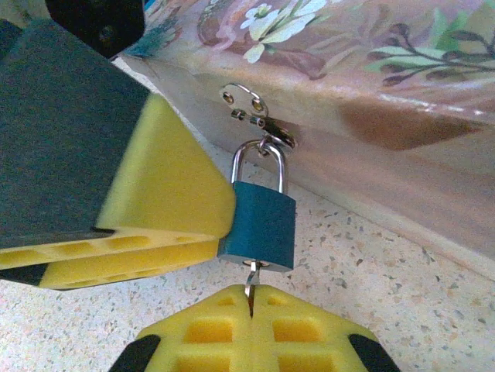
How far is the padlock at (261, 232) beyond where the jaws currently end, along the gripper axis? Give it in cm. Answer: 0.6cm
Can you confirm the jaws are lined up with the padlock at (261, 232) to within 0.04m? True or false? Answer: True
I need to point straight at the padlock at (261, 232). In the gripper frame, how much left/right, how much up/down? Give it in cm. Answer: Right 0.2cm and up 2.1cm
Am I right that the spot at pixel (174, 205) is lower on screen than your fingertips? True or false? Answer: False
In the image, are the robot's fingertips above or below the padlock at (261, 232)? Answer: Below
